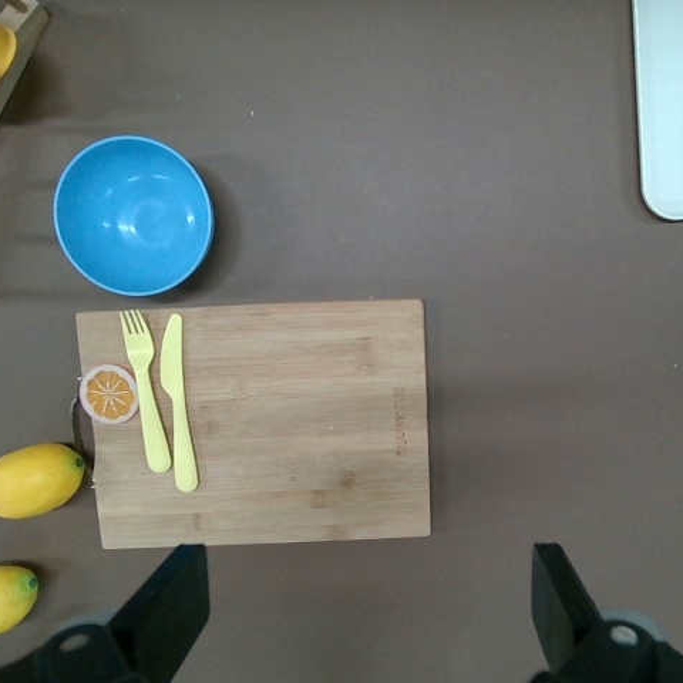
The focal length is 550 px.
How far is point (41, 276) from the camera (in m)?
0.53
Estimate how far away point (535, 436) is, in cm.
55.9
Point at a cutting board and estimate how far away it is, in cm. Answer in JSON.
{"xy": [308, 392], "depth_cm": 53.3}
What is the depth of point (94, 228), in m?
0.49
